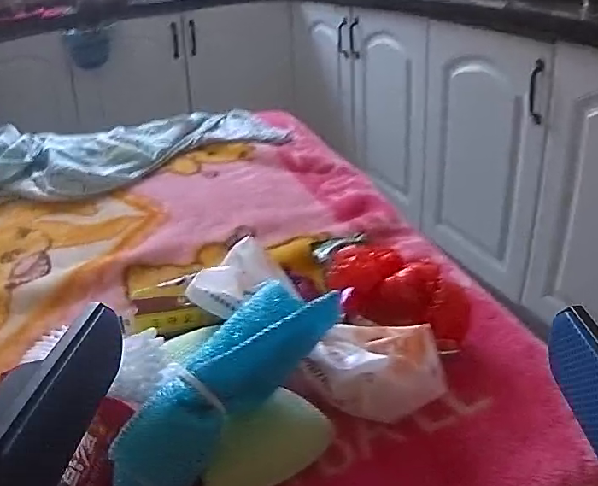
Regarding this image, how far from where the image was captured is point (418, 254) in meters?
0.49

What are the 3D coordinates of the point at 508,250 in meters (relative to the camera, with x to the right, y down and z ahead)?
(0.468, 0.026, 1.115)

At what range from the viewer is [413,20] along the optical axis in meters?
1.19

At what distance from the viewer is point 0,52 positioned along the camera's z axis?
1482 mm

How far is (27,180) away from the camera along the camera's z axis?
0.65 meters

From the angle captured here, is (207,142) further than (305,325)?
Yes

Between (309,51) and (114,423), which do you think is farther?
(309,51)

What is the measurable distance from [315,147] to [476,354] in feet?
1.50

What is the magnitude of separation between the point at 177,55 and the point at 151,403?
5.542 feet

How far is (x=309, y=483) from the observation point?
0.28 m

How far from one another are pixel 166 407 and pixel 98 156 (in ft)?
1.82

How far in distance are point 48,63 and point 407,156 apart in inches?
48.06

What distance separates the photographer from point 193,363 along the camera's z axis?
27.0cm

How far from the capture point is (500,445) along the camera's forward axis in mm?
291

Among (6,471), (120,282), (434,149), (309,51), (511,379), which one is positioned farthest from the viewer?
(309,51)

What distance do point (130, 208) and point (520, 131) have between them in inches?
30.28

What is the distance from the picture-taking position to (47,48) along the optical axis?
154.1cm

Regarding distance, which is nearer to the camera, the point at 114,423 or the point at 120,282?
the point at 114,423

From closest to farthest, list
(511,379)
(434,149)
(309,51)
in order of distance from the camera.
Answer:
1. (511,379)
2. (434,149)
3. (309,51)

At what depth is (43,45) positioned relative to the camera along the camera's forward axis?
5.030ft

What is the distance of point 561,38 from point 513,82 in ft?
0.53

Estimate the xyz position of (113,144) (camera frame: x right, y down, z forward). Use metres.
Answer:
(-0.276, -0.138, 0.733)

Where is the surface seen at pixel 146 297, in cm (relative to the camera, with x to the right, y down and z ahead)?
(-11.3, 4.3, 37.9)
